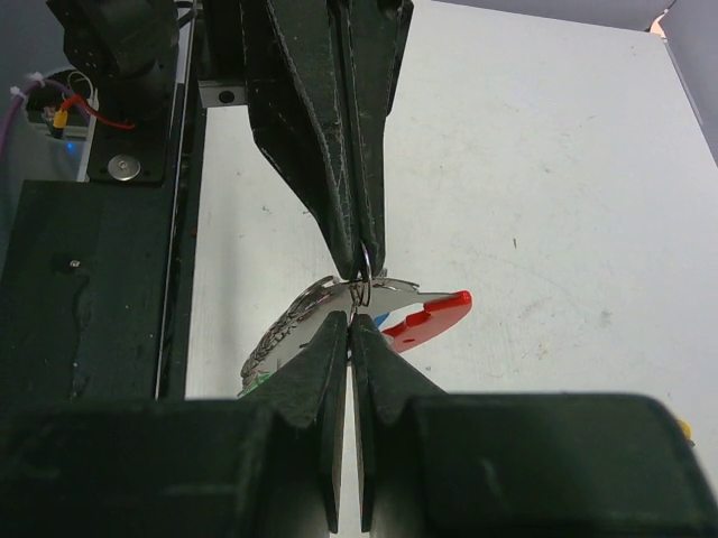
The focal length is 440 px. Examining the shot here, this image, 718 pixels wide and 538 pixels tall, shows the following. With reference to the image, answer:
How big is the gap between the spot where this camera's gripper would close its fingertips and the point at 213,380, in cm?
27.4

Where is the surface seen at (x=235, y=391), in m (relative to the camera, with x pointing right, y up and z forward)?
(-0.106, -0.108, 0.383)

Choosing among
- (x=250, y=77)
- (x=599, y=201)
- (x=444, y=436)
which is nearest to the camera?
(x=444, y=436)

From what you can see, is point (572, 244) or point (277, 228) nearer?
point (277, 228)

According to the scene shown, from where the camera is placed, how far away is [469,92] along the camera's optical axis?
1.900ft

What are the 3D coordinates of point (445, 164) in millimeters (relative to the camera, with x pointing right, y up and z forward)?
(106, 123, 526)

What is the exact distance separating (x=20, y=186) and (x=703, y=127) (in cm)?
87.9

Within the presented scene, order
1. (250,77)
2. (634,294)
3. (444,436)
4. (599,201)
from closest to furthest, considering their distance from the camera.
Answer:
(444,436), (250,77), (634,294), (599,201)

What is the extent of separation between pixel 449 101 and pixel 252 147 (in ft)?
0.854

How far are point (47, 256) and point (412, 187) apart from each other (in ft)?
1.203

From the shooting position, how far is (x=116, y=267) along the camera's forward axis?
0.400 m

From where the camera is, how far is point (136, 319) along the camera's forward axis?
1.272ft

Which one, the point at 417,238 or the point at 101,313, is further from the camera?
the point at 417,238

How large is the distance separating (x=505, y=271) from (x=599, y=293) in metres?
0.117

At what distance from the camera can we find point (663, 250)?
1.781ft

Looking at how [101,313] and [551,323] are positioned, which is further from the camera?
[551,323]

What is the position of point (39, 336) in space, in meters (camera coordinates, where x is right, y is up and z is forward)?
(-0.266, -0.058, 0.366)

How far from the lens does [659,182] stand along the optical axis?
587mm

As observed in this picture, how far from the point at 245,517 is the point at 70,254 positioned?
442 millimetres

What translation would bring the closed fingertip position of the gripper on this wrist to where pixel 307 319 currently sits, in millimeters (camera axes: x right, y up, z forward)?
(-15, -1, 17)

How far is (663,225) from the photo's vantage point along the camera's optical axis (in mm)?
559

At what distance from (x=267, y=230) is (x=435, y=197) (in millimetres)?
194

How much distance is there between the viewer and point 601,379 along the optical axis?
1.504 feet

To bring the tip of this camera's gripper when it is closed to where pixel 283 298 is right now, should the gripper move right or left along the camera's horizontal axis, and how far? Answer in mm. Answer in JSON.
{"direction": "left", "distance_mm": 67}

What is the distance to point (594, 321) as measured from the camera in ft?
1.587

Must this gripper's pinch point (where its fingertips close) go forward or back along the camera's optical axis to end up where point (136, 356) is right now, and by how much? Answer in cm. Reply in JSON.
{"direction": "forward", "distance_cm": 22.7}

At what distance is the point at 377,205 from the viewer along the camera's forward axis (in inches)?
5.24
